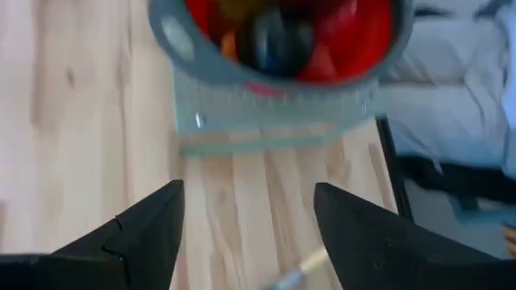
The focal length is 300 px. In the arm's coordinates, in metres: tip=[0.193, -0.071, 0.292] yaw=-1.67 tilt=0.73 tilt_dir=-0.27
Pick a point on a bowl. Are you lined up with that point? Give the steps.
Bowl: pixel (167, 28)
Where the gripper would land if lowered straight down: (196, 239)
Offset right in the image ~ -0.040 m
Offset up in the image ~ 0.128 m
Image right, in the arm's axes = (cos(yaw), sin(yaw)) = (cos(-1.67), sin(-1.67)) = (-0.099, -0.995)
Image up, in the arm's axes = (-sin(yaw), cos(yaw)) = (0.995, -0.099)
Move = offset right * image right + offset up * image up = -0.040 * (-0.099, -0.995) + 0.128 * (0.995, -0.099) = (0.131, 0.027) m
New position = tip + move = (0.193, -0.071) + (0.131, 0.027) = (0.324, -0.044) m
Distance to move = sqrt(0.131**2 + 0.027**2) = 0.134 m
Lined up (within 0.02 m)? 0.134 >= 0.02, so no
